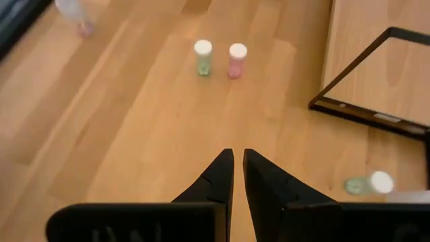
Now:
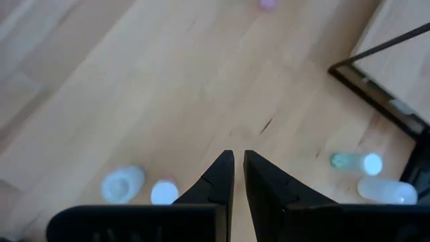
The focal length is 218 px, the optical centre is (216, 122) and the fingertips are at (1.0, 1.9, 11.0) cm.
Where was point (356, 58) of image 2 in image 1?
[326, 90]
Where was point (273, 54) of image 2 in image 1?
[254, 111]
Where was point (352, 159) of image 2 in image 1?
[366, 181]
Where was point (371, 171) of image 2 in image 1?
[386, 188]
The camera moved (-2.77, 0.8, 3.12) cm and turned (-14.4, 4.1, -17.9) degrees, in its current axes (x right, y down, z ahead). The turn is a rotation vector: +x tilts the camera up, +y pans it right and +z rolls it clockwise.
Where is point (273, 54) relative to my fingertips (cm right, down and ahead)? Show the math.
Match in image 1: (254, 111)
Lens distortion: small
Without the rotation = (254, 111) rotated by (14.4, -4.1, 17.9) degrees = (250, 66)
Shift in x = 250 - 273 = -23 px
Pixels from centre = 250 - 216 = 34 px
Depth = (focal length * move right - pixels from centre * move ahead) / shift = (218 * (-2.77) - 34 * 3.12) / (-23) = (-603.86 - 106.08) / (-23) = -709.94 / (-23) = 30.9 cm
Right of the camera = (x - centre x) * depth / focal length = (273 - 216) * 30.9 / 218 = 8.1 cm
Down from the camera = (y - centre y) * depth / focal length = (54 - 122) * 30.9 / 218 = -9.6 cm
Offset = (right, down, depth) - fingertips = (8.1, -9.6, 30.9) - (1.0, 1.9, 11.0) = (7.1, -11.5, 19.9) cm
If I closed now, would that point be between the fingertips? no
